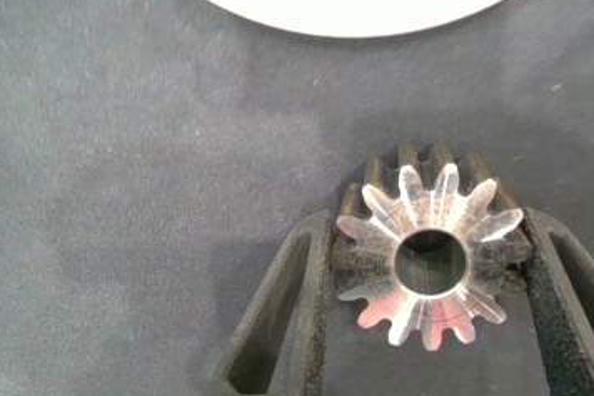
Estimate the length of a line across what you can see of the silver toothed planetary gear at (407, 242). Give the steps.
Real size ≈ 3.9 cm
Endpoints: (339, 232), (522, 260)
Size in the image = √((522 − 339)² + (260 − 232)²) = 185 px
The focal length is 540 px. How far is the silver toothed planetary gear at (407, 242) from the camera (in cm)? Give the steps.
Distance from the camera = focal length × real size ÷ size in the image = 540 × 3.9 ÷ 185 = 11.4 cm
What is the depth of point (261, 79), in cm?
12.7
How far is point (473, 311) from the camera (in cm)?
11.7
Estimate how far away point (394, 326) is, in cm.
12.0
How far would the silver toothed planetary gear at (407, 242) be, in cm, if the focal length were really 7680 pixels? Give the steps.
Distance from the camera = focal length × real size ÷ size in the image = 7680 × 3.9 ÷ 185 = 161.9 cm
